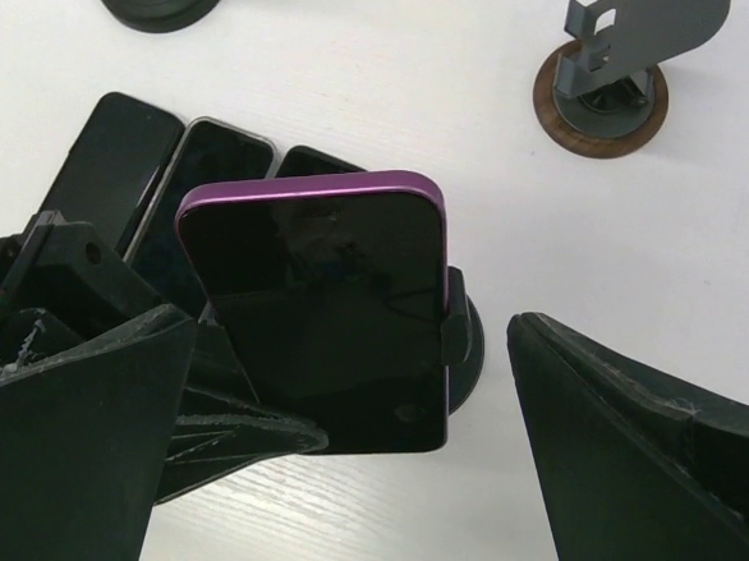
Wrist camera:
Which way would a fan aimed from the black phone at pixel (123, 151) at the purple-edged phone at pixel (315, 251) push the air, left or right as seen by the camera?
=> right
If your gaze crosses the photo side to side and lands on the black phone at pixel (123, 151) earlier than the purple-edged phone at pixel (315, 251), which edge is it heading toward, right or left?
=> right
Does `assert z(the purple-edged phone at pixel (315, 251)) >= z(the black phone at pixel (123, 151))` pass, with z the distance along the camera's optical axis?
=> no
